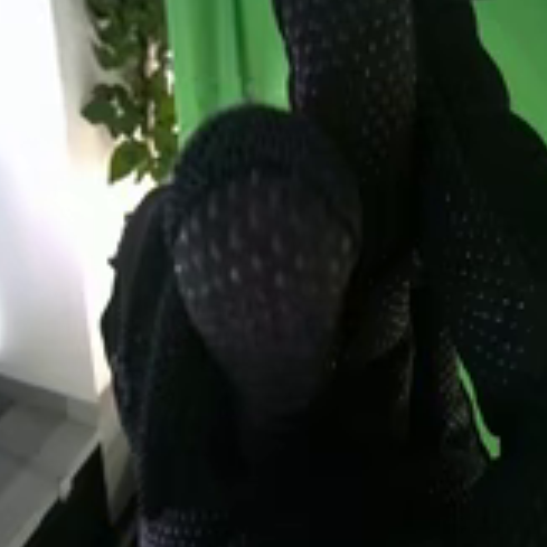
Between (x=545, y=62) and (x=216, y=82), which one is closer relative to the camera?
(x=545, y=62)

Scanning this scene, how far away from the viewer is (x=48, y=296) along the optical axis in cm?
315.8

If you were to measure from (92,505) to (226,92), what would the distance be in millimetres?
2813

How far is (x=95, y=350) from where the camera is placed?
125.61 inches

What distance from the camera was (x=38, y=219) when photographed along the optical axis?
302.4cm

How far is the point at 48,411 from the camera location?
3.49m

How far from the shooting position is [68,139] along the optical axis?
9.213 feet

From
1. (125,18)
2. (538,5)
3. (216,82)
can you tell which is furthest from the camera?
(125,18)

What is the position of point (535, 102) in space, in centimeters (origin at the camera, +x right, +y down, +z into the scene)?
(71.6, -26.3, 95.4)

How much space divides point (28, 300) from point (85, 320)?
0.51m

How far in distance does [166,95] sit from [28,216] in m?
1.14

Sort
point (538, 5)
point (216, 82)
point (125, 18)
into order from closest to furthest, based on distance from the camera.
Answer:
point (538, 5), point (216, 82), point (125, 18)

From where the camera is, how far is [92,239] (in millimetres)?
3058

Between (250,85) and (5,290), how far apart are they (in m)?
2.90

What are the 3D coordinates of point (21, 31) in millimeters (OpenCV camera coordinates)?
(-1716, -937, 2720)

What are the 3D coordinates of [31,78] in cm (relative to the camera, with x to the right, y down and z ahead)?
(-168.0, -77.1, 277.8)

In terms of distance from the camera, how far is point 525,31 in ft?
3.04

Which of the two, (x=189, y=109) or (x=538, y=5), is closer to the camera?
(x=538, y=5)

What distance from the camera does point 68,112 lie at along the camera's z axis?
9.142 feet

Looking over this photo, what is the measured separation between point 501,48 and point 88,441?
3.35 metres

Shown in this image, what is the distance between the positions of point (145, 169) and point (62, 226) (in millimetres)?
633

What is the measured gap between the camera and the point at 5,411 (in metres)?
3.58
